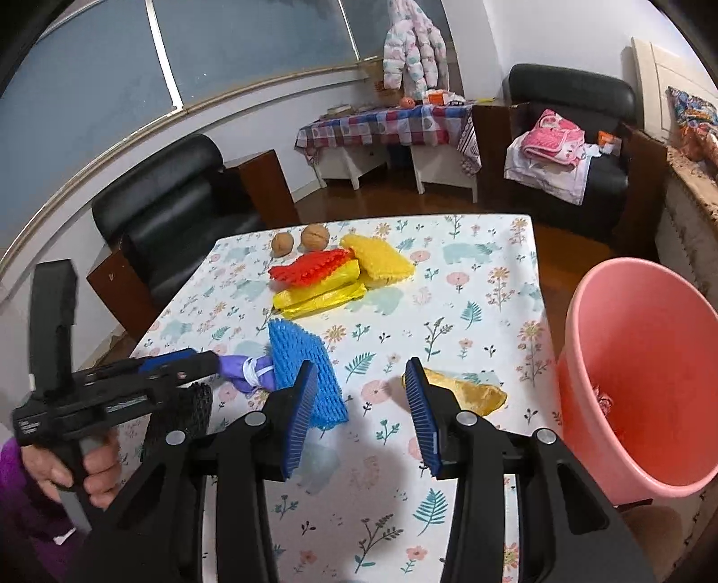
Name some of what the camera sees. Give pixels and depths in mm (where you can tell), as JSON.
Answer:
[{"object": "orange peel", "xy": [467, 390], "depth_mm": 169}, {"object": "blue foam net", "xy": [295, 345]}, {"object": "pink bucket", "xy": [637, 381]}]

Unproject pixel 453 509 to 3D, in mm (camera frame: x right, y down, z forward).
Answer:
(55, 127, 121)

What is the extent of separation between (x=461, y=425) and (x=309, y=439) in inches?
5.66

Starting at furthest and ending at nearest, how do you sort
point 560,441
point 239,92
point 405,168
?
1. point 405,168
2. point 239,92
3. point 560,441

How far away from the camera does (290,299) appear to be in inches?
10.91

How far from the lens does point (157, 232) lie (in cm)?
107.8

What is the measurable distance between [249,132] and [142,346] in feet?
5.66

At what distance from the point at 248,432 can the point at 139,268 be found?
1.29 meters

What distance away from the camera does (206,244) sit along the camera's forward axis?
3.128ft

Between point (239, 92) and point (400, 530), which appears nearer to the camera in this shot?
point (400, 530)

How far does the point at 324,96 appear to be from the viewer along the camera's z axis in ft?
5.79

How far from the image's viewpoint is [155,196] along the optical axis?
105.3 cm

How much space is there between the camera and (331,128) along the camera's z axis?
1563 millimetres

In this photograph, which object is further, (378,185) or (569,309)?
(378,185)

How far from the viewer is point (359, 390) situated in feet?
0.67

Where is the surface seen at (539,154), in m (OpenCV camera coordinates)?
(0.711, -0.561, 0.824)

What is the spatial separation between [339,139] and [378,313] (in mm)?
1692

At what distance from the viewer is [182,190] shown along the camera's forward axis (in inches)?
45.62
